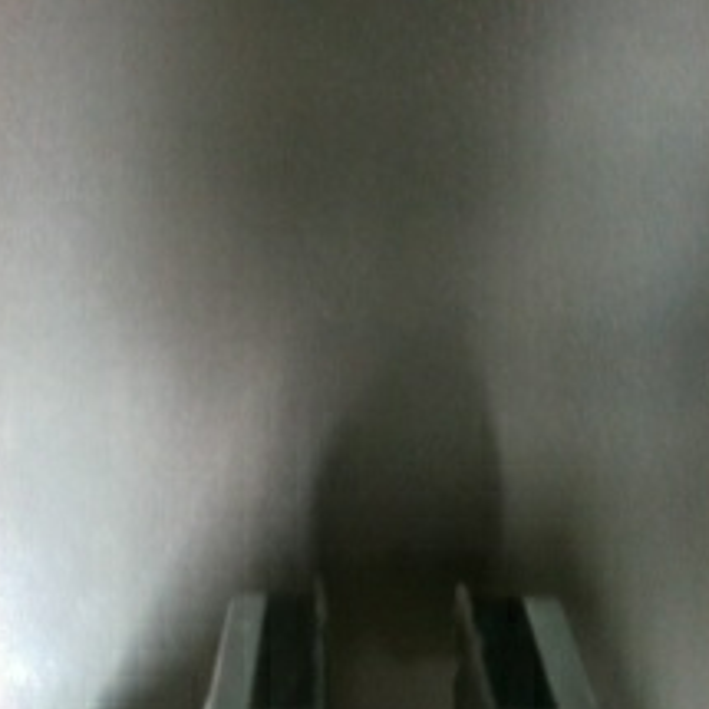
viewer distance to pixel [318, 209] = 79 mm
straight-line distance pixel [615, 123] to pixel [275, 229] = 51 mm
pixel [318, 209]–pixel [489, 272] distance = 27 mm
